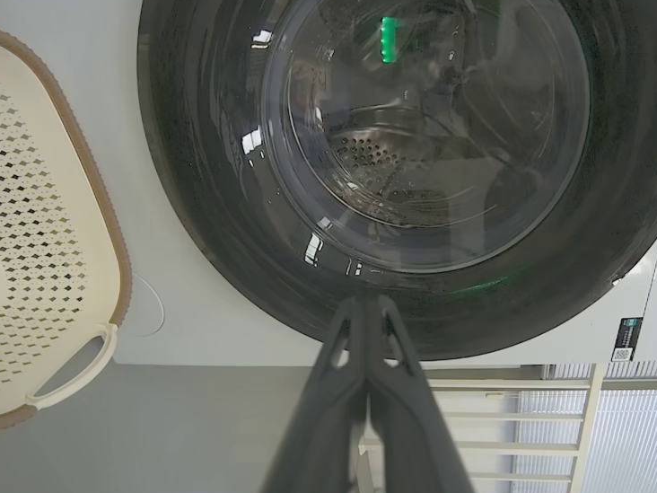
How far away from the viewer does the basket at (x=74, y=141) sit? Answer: 42.4cm.
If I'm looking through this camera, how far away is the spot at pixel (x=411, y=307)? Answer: 42.9cm.
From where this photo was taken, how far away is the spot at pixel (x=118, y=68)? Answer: 39.9cm.
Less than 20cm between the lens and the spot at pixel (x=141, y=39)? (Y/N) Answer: N.
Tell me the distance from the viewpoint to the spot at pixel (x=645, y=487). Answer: 149.6cm.
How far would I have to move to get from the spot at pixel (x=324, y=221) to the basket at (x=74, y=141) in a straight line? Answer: 24.2cm.
